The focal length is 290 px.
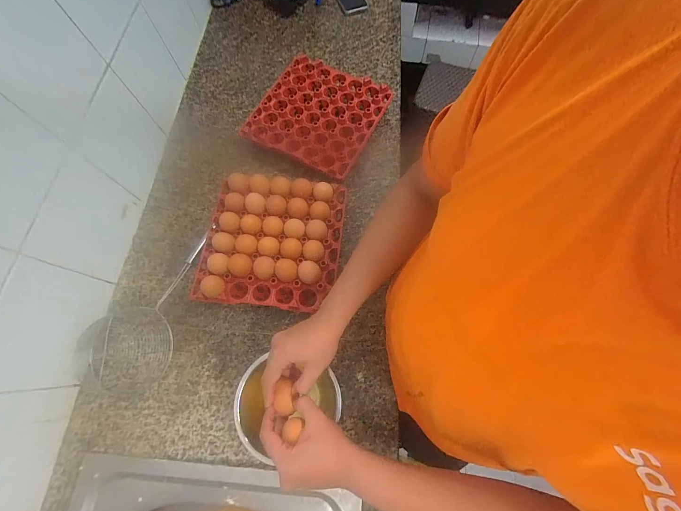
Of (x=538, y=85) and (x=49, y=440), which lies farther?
(x=49, y=440)

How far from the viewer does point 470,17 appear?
3.781ft

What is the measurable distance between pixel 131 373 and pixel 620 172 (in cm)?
74.9

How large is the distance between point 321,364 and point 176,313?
375mm

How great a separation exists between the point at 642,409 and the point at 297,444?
350 mm

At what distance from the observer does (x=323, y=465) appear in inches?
14.10

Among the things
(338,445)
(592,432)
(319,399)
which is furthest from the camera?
(319,399)

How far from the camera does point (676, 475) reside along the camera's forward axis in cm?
14.8

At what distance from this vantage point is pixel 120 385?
56.2 cm

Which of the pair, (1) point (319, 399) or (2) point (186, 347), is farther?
(2) point (186, 347)

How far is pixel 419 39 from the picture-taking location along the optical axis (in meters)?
1.166

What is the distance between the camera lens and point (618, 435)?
0.165m

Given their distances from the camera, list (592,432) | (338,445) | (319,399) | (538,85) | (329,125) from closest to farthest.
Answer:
(592,432) < (538,85) < (338,445) < (319,399) < (329,125)

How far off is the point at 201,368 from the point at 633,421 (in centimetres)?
61.4

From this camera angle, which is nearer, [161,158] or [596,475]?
[596,475]

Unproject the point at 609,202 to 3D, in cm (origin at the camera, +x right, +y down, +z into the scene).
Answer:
(14.6, -2.9, 15.7)

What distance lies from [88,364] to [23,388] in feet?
0.301

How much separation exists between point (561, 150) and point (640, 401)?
0.484ft

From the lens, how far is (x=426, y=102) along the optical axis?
1113mm

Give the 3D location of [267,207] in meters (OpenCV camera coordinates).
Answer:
(-0.159, -0.104, 0.628)

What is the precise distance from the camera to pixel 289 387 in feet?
1.439

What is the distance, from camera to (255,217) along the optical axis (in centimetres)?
60.2

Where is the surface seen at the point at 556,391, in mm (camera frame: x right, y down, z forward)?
(145, 91, 194)
